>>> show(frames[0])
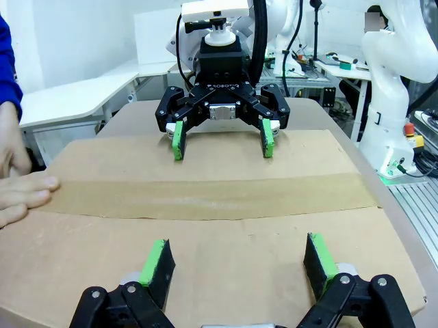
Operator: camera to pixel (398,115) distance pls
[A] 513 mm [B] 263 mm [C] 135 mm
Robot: [A] 513 mm
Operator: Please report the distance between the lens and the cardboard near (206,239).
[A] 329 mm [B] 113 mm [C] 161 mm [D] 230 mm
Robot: [C] 161 mm
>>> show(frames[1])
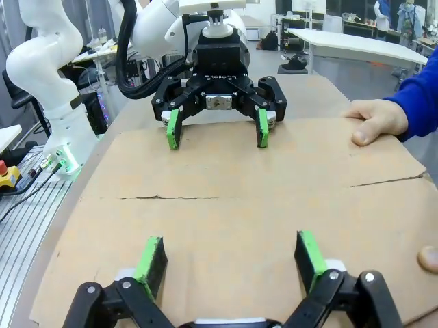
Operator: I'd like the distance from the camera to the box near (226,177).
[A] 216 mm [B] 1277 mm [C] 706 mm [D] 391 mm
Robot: [A] 216 mm
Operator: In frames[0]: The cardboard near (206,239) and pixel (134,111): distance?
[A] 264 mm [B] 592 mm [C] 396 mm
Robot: [B] 592 mm
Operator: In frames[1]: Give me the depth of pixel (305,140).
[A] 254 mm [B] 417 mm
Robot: [A] 254 mm
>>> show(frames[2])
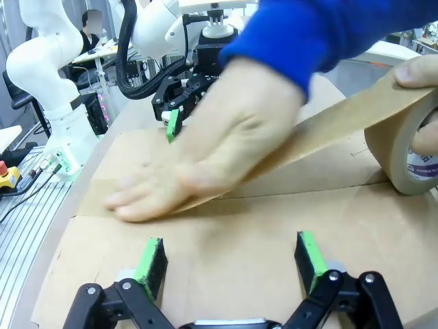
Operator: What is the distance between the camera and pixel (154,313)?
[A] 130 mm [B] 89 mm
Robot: [B] 89 mm
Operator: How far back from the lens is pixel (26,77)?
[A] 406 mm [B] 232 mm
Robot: [A] 406 mm
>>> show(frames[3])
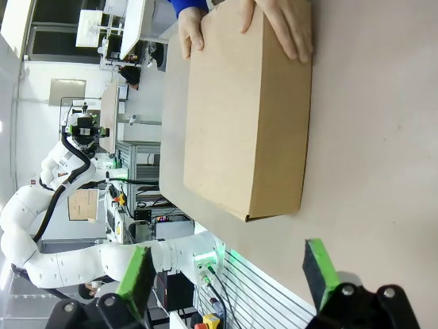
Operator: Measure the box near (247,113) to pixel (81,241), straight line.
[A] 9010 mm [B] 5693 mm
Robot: [B] 5693 mm
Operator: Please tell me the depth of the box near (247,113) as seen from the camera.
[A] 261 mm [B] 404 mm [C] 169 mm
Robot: [B] 404 mm
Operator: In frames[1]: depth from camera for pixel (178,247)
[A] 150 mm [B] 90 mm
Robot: [A] 150 mm
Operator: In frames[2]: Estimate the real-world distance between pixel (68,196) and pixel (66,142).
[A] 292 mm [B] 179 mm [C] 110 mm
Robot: [A] 292 mm
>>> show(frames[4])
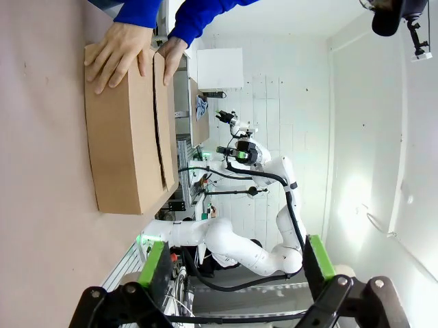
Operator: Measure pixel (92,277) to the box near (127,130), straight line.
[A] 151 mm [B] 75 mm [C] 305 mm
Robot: [C] 305 mm
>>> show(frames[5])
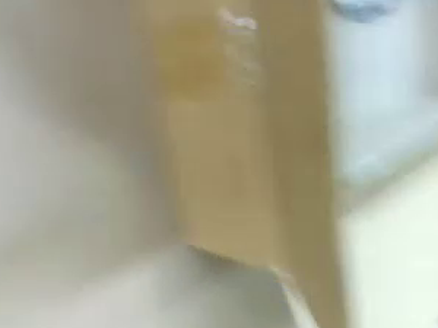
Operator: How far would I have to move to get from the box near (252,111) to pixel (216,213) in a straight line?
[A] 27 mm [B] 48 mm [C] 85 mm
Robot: [C] 85 mm
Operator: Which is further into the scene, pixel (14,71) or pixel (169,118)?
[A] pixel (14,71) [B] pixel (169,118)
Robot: [B] pixel (169,118)
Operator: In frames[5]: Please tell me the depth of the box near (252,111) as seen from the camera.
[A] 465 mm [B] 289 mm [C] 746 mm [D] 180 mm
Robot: [B] 289 mm
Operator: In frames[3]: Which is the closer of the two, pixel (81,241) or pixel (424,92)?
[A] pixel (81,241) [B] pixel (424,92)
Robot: [B] pixel (424,92)
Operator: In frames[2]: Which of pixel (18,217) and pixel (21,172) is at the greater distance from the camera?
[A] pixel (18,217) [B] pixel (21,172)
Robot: [B] pixel (21,172)
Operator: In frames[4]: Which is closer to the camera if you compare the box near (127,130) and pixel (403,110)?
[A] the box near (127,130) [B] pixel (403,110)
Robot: [A] the box near (127,130)
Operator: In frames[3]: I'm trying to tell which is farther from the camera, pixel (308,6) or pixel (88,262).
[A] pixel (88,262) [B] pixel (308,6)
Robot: [A] pixel (88,262)
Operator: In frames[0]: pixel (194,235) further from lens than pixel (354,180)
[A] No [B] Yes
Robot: [A] No
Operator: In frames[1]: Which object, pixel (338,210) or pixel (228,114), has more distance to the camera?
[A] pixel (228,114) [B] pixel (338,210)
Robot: [A] pixel (228,114)
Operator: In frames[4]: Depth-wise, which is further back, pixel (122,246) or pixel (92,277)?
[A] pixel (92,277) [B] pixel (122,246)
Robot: [B] pixel (122,246)
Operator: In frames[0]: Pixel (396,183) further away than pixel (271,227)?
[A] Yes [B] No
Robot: [A] Yes
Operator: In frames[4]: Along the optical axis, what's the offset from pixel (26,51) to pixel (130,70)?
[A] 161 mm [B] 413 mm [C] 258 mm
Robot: [A] 161 mm
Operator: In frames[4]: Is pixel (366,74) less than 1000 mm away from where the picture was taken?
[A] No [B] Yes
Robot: [A] No
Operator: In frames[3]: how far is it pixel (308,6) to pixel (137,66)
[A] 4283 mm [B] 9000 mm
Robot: [A] 4283 mm
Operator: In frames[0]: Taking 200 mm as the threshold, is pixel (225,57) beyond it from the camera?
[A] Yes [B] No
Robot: [A] Yes
